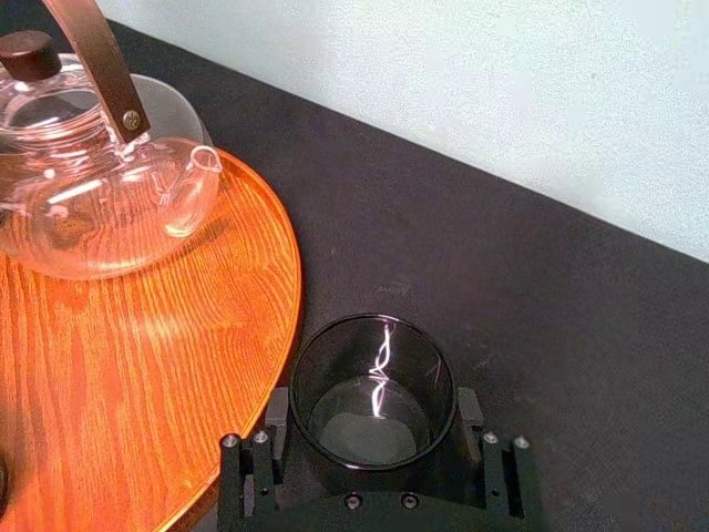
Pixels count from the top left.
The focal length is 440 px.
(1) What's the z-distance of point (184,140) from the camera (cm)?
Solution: about 25.7cm
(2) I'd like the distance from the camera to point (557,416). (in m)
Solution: about 0.220m
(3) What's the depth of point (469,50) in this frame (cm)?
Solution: about 29.6cm
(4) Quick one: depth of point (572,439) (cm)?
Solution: about 21.2cm
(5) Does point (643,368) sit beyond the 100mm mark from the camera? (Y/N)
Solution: Y
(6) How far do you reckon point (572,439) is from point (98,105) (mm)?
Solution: about 299mm
